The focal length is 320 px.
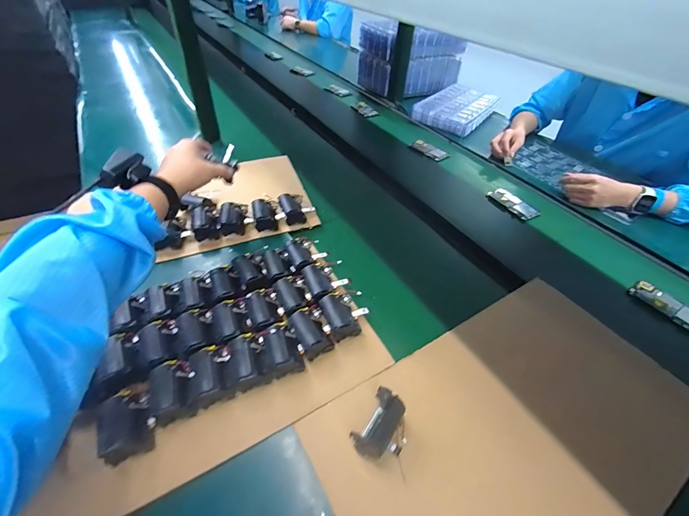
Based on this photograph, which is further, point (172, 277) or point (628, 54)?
point (172, 277)

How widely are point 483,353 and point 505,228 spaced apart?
0.407 m

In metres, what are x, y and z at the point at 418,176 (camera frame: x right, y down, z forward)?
(0.229, -0.252, 0.986)

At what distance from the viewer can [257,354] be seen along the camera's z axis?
0.448 metres

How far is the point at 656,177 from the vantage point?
901 mm

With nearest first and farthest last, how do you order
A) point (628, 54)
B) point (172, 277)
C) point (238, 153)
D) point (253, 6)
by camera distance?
1. point (628, 54)
2. point (172, 277)
3. point (238, 153)
4. point (253, 6)

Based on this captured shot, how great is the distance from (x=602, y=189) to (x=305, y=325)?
30.72 inches

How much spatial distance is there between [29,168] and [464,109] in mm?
1920

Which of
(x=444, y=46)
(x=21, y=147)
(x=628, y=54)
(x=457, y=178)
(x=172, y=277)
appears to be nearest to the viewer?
(x=628, y=54)

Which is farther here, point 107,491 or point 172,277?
point 172,277

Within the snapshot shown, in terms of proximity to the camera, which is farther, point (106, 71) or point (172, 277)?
point (106, 71)

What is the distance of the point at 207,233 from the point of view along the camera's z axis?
643 mm

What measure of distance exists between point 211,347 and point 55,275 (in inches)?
8.18

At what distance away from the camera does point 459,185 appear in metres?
0.883

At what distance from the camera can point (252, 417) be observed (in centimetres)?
41.8

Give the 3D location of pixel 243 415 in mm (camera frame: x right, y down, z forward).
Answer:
(-133, 208, 419)

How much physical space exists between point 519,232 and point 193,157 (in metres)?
0.735

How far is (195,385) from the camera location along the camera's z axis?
0.407m

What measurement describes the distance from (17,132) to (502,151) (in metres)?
1.946

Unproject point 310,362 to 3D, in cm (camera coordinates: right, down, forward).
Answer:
(-5.0, 15.3, 46.7)

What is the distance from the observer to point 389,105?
3.944 feet

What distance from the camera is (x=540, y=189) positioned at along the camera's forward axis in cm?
88.8

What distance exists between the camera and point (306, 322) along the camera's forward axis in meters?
0.470
